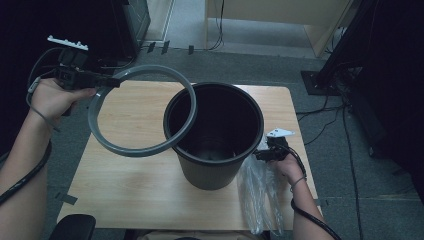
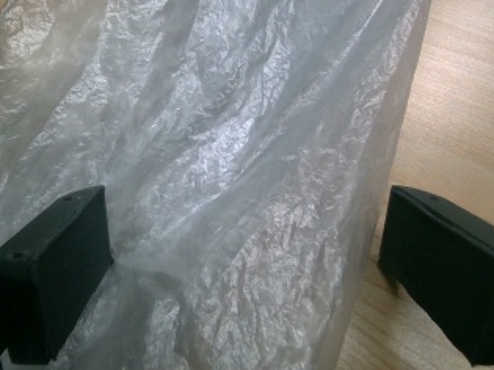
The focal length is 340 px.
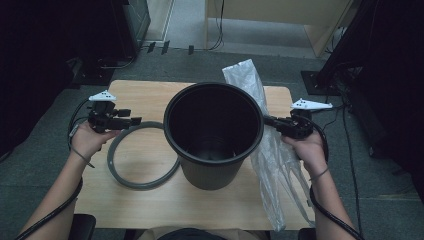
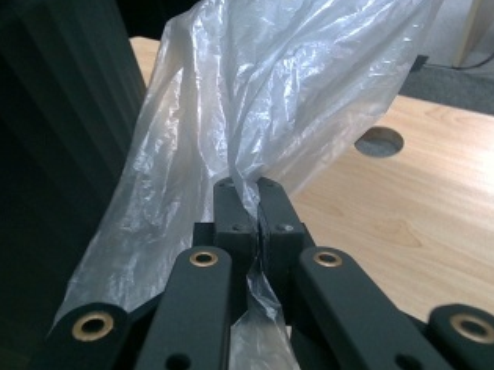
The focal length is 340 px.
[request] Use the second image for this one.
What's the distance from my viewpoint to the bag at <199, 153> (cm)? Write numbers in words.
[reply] Twelve centimetres.
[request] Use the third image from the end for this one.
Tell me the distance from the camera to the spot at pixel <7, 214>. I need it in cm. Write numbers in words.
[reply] Ten centimetres.
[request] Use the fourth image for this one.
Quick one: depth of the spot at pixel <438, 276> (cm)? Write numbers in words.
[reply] Twenty-eight centimetres.
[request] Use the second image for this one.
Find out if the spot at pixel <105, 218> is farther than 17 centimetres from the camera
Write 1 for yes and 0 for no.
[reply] 0
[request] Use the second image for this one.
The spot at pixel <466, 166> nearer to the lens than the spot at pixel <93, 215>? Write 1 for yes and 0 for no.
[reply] 0
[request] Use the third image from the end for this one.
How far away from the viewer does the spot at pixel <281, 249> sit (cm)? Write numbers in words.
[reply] Ten centimetres.
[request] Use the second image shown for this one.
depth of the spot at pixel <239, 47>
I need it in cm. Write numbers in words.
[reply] Fourteen centimetres.
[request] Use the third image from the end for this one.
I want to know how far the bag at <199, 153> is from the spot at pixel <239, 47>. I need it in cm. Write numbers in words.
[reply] Six centimetres.
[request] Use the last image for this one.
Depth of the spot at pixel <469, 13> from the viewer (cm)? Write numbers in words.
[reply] One hundred thirty-seven centimetres.
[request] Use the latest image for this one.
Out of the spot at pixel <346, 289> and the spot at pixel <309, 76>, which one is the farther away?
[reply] The spot at pixel <309, 76>.
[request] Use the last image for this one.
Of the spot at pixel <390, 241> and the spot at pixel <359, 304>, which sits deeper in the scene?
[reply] The spot at pixel <390, 241>.
